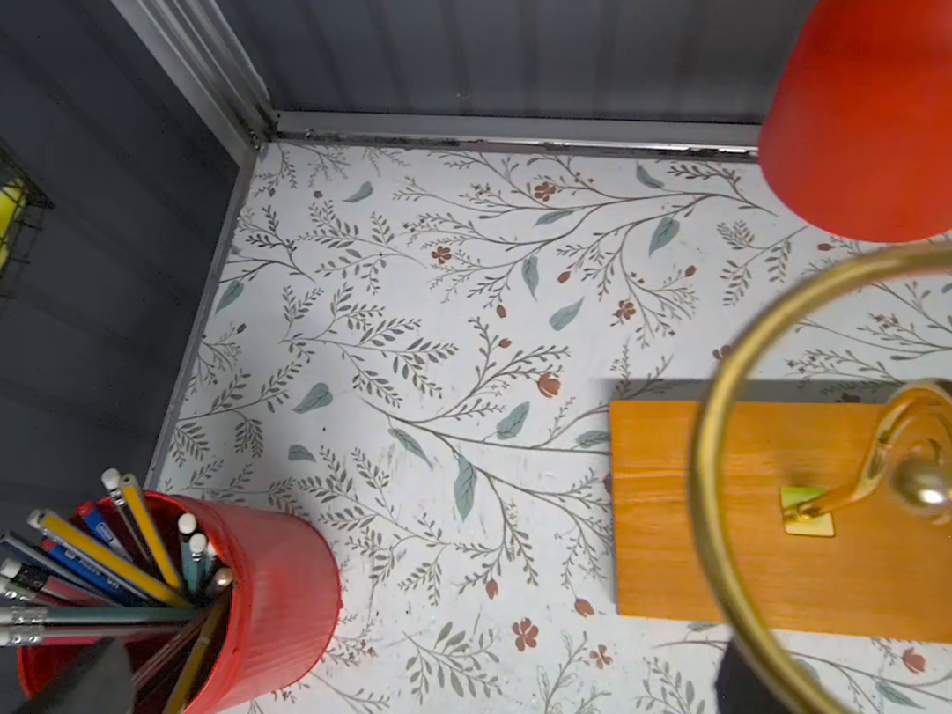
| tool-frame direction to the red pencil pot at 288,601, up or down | down |
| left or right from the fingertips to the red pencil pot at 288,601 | left |
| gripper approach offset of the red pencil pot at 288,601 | 17cm |
